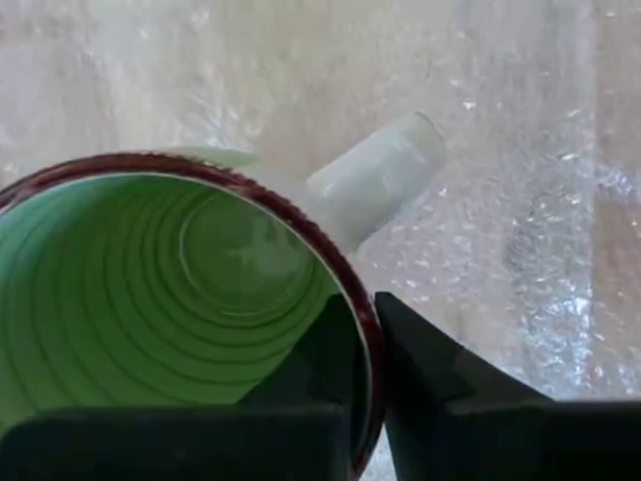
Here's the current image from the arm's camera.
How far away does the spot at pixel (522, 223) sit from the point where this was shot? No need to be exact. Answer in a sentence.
I'd say 8 in.

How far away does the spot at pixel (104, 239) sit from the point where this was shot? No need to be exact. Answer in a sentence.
I'd say 5 in.

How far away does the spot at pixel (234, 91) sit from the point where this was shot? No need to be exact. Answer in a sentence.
I'd say 8 in.

